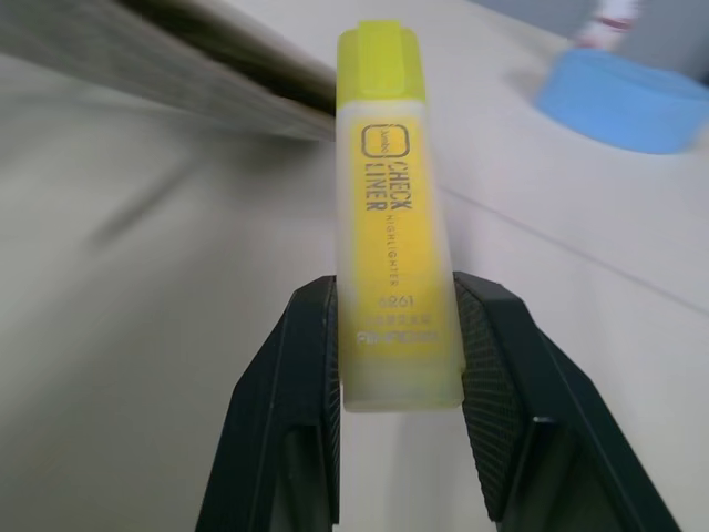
Query: Between the spot at pixel 380,283 and the spot at pixel 394,131, which is at greater depth?
Result: spot at pixel 394,131
Query: For this image, determine the depth of the spot at pixel 351,285. In millimeters, please.
Result: 91
Query: From the camera's point of view, is the spot at pixel 378,343 more than 130 mm away? (Y/N)
Result: N.
Query: What's farther from the viewpoint: the spot at pixel 493,420 or the spot at pixel 335,276?
Result: spot at pixel 335,276
Query: Estimate the distance that separates the spot at pixel 351,285 and the spot at pixel 378,343. In millimeters, please.
Result: 13
Query: The spot at pixel 394,379 is how far from the camera? In millimeters, please.
Result: 82
